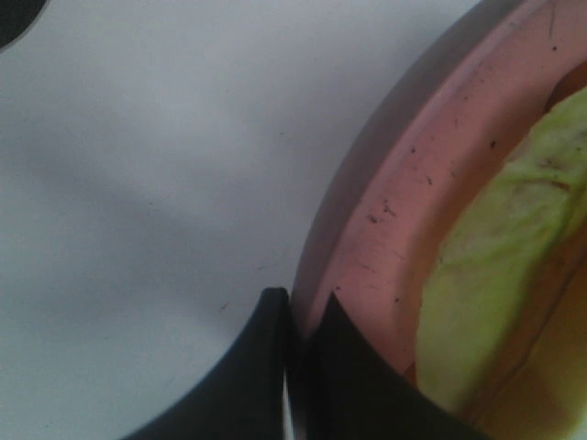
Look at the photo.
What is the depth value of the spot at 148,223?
Roughly 217 mm.
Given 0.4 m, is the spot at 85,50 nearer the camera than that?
Yes.
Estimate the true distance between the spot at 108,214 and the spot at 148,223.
Roughly 18 mm.
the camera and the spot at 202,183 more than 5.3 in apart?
Yes.
